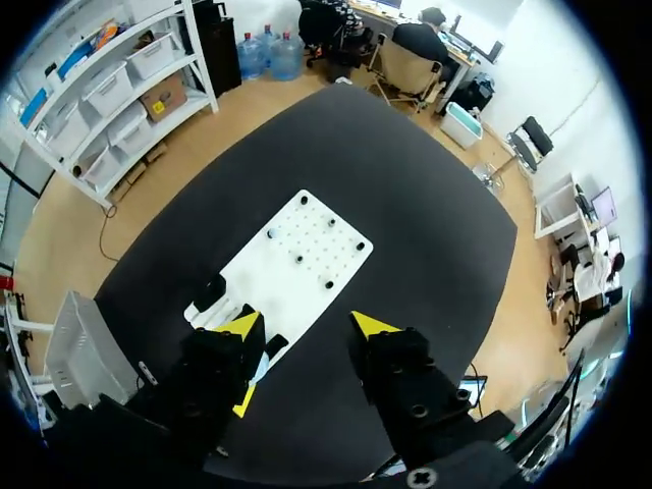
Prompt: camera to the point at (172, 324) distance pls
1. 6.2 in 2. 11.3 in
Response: 2

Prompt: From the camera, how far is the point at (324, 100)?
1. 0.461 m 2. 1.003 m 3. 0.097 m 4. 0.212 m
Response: 1

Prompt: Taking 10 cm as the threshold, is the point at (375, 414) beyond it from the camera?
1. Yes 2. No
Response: 1

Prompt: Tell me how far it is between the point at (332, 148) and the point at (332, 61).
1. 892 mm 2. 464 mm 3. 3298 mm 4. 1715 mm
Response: 4

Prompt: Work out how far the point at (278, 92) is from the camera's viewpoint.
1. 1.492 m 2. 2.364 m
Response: 1

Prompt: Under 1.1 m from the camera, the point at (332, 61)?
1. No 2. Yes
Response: 1

